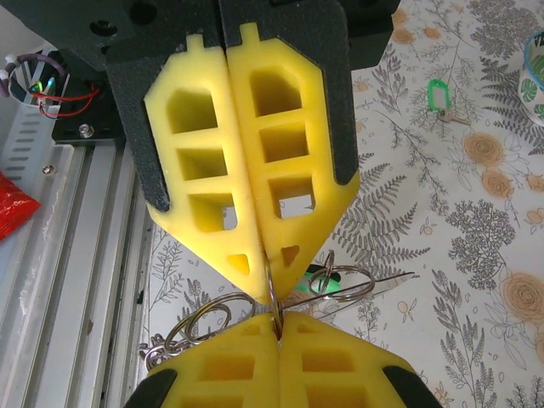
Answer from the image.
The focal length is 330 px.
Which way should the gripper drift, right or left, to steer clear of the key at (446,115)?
left
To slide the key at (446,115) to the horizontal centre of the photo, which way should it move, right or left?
left
